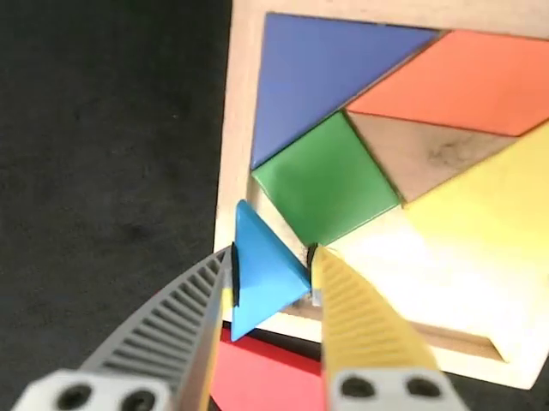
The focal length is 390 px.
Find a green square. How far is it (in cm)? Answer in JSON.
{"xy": [326, 180], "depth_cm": 12.7}
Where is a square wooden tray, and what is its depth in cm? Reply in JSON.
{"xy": [236, 103], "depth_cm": 12.8}
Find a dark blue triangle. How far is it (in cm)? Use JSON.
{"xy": [317, 69], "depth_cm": 11.9}
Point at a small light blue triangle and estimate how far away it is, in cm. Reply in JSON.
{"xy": [262, 274], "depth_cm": 12.0}
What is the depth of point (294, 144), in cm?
12.6
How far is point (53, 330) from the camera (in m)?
0.20
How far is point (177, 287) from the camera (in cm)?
10.5
